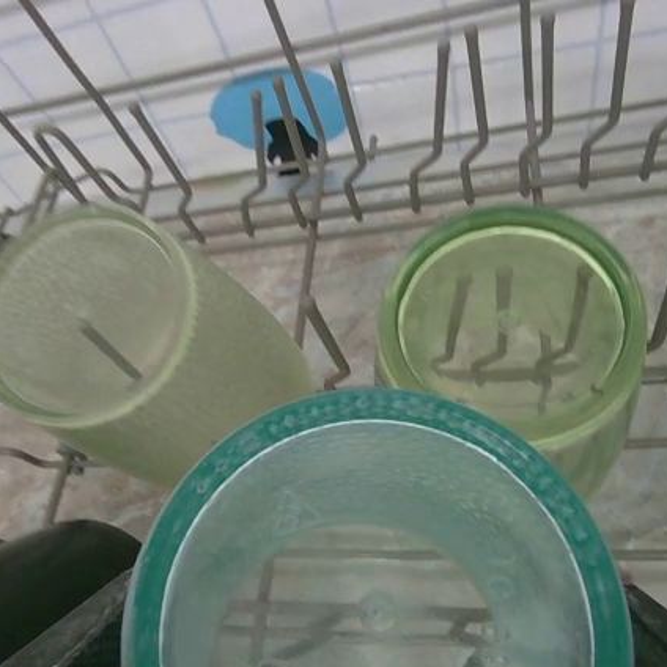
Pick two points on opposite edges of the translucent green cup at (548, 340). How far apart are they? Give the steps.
Real span: about 6.3 cm
Opposite edges: (405, 259), (639, 391)
Span in the image = sqrt((639 - 405)^2 + (391 - 259)^2) = 269 px
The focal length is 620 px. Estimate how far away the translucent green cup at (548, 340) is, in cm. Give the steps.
Distance from the camera = focal length * real span / span in the image = 620 * 6.3 / 269 = 14.5 cm
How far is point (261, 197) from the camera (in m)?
0.40
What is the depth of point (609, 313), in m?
0.14
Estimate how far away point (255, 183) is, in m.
0.41
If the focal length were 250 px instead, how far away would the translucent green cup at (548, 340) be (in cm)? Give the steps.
Distance from the camera = focal length * real span / span in the image = 250 * 6.3 / 269 = 5.9 cm
